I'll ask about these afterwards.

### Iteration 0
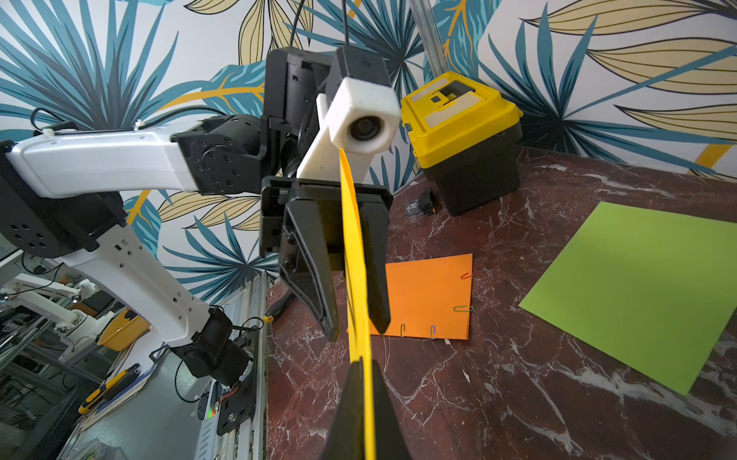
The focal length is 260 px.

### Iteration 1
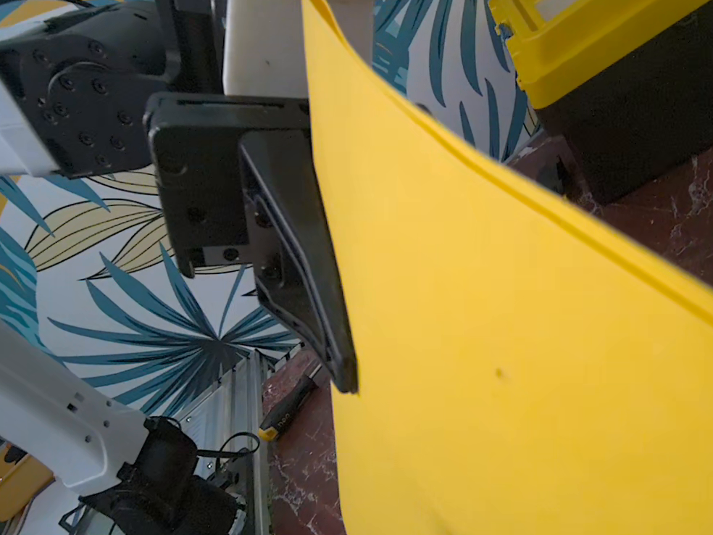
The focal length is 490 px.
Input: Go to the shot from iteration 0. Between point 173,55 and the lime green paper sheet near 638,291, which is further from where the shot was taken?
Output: Looks like point 173,55.
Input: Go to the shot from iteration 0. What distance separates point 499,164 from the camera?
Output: About 47.0cm from the camera.
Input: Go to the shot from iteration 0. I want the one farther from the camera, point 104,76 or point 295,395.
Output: I think point 104,76.
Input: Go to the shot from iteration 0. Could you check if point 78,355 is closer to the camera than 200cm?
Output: yes
